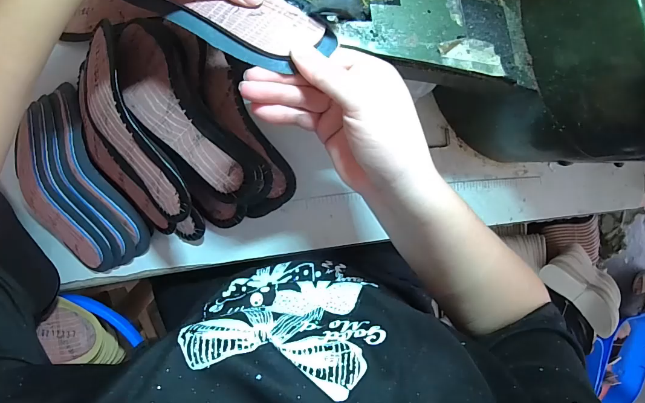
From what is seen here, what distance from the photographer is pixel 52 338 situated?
0.349m

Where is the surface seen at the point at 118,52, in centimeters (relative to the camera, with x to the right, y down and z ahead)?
(-19.8, -16.1, 31.4)

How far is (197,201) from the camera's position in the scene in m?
0.394

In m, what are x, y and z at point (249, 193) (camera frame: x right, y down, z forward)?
(-0.070, -0.008, 0.356)

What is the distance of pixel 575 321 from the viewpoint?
29.97 inches

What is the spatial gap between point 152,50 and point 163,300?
34.6cm

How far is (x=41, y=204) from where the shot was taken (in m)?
0.343

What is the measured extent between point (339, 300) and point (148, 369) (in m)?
0.157

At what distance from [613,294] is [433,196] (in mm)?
876

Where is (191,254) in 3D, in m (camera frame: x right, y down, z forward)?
(-0.154, 0.060, 0.415)

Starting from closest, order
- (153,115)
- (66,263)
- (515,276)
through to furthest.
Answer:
(515,276)
(153,115)
(66,263)

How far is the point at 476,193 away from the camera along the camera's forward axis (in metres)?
0.465

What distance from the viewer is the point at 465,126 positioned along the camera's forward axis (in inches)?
17.45

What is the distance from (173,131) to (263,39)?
14.3 cm

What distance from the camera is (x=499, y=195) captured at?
18.53 inches

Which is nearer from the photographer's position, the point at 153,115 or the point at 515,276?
the point at 515,276

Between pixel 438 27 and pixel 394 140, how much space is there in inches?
4.48

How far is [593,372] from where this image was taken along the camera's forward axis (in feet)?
3.760

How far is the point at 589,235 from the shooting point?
84.7 cm

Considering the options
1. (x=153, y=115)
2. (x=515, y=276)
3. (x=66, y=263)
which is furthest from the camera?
(x=66, y=263)

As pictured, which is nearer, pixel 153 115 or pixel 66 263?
pixel 153 115

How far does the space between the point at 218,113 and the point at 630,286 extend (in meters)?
1.862
